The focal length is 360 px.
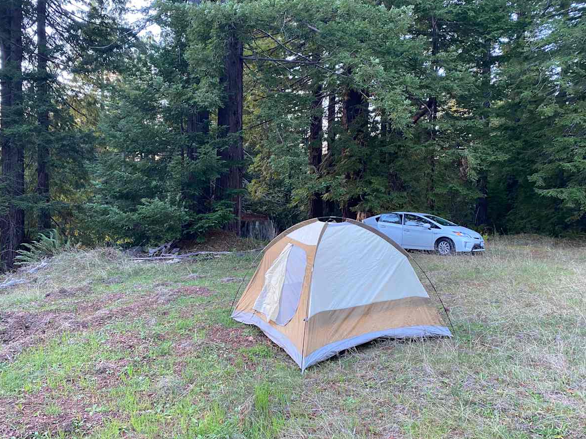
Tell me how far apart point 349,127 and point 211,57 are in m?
5.84

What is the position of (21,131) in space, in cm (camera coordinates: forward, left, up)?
(1175, 900, 292)

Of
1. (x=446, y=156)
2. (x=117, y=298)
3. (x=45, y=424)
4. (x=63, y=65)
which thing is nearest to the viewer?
(x=45, y=424)

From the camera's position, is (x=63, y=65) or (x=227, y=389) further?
(x=63, y=65)

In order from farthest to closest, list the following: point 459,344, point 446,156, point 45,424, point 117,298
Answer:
1. point 446,156
2. point 117,298
3. point 459,344
4. point 45,424

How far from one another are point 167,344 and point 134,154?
7256 millimetres

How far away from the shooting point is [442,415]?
2.77m

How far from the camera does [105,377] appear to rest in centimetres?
357

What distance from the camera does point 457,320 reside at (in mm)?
4853

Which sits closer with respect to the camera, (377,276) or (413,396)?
(413,396)

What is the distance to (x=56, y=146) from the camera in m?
12.8

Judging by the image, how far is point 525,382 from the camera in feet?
10.3

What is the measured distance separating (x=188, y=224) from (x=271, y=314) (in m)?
6.99

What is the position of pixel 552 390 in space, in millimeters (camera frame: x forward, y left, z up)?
(2983, -2180, -1437)

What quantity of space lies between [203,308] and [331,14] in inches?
285

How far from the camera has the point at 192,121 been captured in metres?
10.4

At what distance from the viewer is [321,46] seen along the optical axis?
9166mm

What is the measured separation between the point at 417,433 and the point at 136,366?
112 inches

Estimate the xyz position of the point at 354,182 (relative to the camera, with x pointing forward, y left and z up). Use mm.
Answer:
(12646, -2192, 1318)

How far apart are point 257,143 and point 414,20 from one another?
7.10 m

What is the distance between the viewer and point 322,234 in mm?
4325

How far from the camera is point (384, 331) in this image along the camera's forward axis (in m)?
4.31

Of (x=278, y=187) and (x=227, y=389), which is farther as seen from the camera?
(x=278, y=187)
